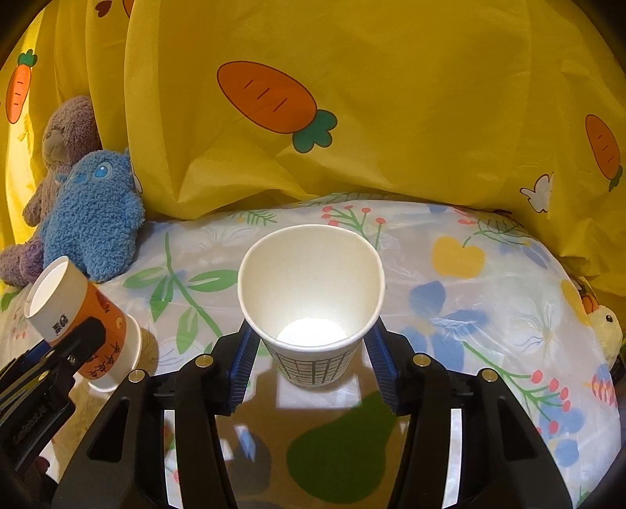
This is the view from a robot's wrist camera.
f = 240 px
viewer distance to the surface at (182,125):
0.21 metres
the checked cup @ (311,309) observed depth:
0.14 metres
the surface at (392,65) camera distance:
0.18 metres
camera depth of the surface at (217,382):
0.07 metres
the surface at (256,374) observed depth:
0.15 metres
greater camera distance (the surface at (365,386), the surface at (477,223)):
the surface at (477,223)
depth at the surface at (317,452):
0.11 metres
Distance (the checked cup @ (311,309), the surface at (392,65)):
0.24 metres
